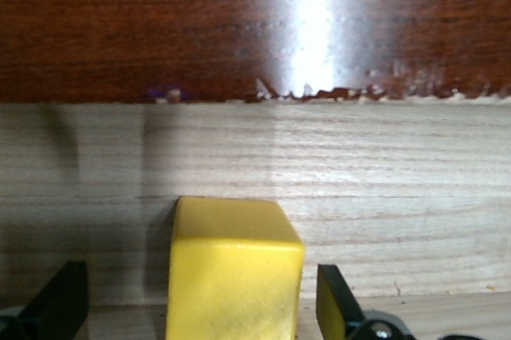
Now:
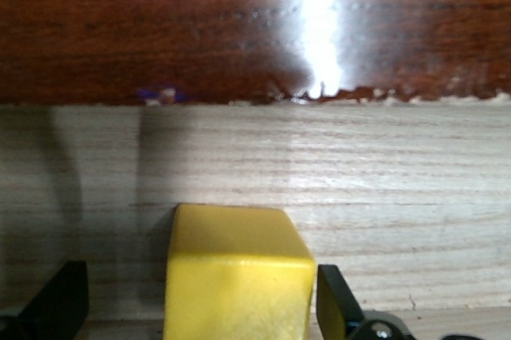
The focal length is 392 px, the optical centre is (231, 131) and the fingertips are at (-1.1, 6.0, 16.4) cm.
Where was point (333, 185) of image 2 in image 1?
[323, 179]
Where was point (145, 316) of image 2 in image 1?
[149, 301]
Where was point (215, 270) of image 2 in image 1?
[214, 253]
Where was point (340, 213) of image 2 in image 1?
[330, 205]
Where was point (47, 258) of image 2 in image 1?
[59, 247]
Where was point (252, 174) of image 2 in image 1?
[248, 168]
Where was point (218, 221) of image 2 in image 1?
[216, 211]
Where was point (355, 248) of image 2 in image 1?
[344, 238]
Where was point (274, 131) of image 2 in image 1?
[267, 129]
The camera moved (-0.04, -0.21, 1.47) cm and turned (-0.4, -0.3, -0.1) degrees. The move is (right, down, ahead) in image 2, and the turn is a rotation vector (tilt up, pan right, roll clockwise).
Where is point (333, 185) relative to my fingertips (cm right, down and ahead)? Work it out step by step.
In image 1: (323, 179)
Lens distortion: small
With the camera's turn undone = (323, 179) rotated by (0.4, 0.3, 0.1) degrees = (325, 176)
Disparity in y = 176 - 185 = -9 px, too small to triangulate
Estimated depth ≈ 17.5 cm
Right of the camera = (x - centre x) * depth / focal length = (333 - 231) * 17.5 / 392 = 4.6 cm
Down from the camera = (y - centre y) * depth / focal length = (185 - 131) * 17.5 / 392 = 2.4 cm
From the fingertips = (right, down, depth) - fingertips = (4.6, 2.4, 17.5) - (-1.1, 6.0, 16.4) = (5.7, -3.6, 1.1) cm
Is that point where the fingertips would close? no
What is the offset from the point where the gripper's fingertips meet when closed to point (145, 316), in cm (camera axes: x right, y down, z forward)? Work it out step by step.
In image 1: (149, 301)
Lens distortion: small
With the camera's turn undone = (149, 301) rotated by (0.4, 0.3, 0.1) degrees = (151, 297)
Disparity in y = 297 - 316 = -19 px
Pixels from centre = 297 - 131 = 166 px
Depth = (focal length * move down - pixels from centre * move ahead) / disparity = (392 * (-0.21) - 166 * 1.47) / (-19) = (-82.32 - 244.02) / (-19) = -326.34 / (-19) = 17.2 cm
Right of the camera = (x - centre x) * depth / focal length = (145 - 231) * 17.2 / 392 = -3.8 cm
Down from the camera = (y - centre y) * depth / focal length = (316 - 131) * 17.2 / 392 = 8.1 cm
From the fingertips = (right, down, depth) - fingertips = (-3.8, 8.1, 17.2) - (-1.1, 6.0, 16.4) = (-2.7, 2.1, 0.8) cm
Is that point where the fingertips would close? no
